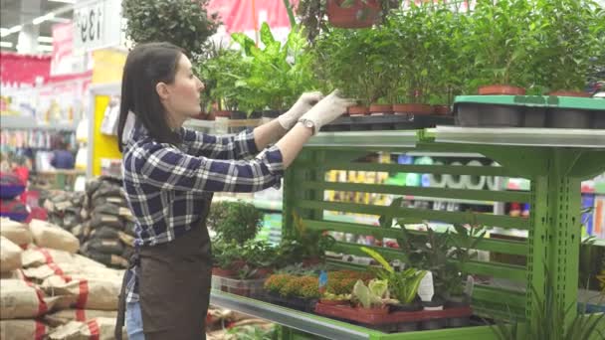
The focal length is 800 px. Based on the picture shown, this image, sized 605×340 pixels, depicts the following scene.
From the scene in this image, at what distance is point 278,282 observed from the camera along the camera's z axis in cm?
278

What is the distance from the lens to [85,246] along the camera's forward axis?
6793mm

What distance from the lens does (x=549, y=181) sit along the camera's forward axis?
2.47 m

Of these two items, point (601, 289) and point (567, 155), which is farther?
point (601, 289)

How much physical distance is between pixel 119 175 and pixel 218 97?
405 centimetres

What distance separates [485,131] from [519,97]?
126mm

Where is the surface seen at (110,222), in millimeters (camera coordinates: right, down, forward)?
(-1595, 435, 6691)

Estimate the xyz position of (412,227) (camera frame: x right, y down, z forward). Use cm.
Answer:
(65, 34, 472)

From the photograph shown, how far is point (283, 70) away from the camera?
3.00 meters

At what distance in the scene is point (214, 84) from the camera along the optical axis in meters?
3.40

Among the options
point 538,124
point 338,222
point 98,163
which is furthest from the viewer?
point 98,163

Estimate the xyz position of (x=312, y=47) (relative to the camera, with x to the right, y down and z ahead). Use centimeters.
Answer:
(4, -43, 279)

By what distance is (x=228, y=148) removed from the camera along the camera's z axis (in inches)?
110

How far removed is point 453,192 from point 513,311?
0.50 m

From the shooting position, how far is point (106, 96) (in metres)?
8.44

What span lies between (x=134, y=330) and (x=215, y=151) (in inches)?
26.6

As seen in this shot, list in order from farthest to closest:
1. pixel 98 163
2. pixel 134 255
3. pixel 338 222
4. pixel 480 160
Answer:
pixel 98 163 > pixel 480 160 > pixel 338 222 > pixel 134 255

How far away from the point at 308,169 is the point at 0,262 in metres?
2.25

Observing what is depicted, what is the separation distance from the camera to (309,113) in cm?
238

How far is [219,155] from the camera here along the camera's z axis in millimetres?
2816

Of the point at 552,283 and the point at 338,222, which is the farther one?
the point at 338,222

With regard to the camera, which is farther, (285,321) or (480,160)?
(480,160)

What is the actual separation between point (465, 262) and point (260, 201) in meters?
4.80
